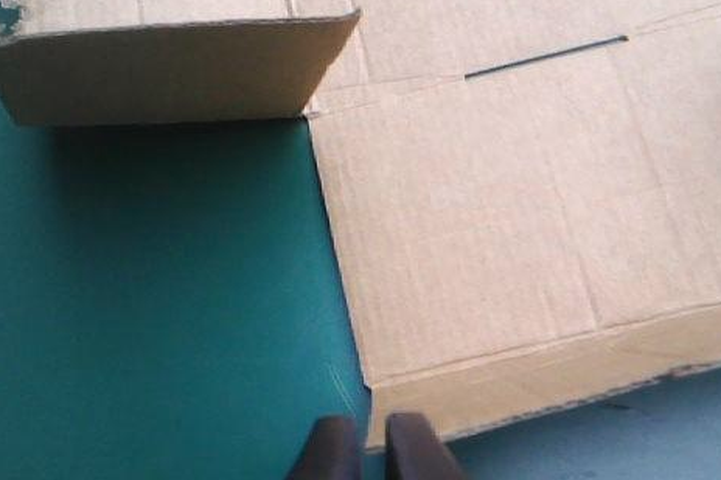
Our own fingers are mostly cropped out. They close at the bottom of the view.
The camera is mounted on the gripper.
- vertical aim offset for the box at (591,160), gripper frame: Up: 12 millimetres.
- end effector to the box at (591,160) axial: 166 millimetres.
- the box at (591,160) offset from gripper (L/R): Right: 81 millimetres.
